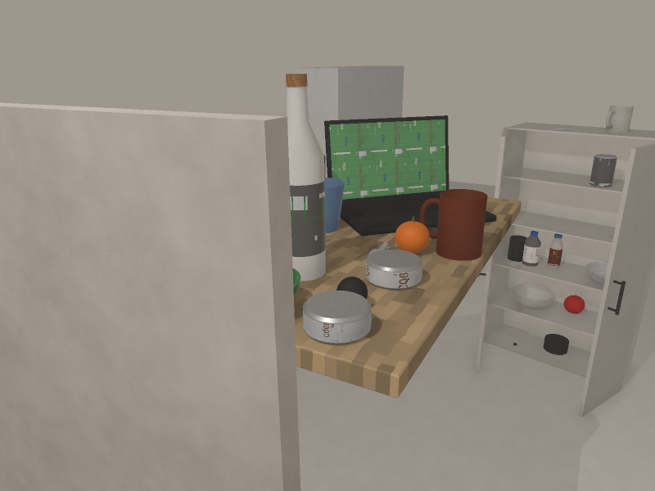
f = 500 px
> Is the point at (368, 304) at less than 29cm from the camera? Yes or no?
no
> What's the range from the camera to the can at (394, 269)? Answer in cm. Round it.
72cm
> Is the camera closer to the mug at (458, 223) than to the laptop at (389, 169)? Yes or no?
yes
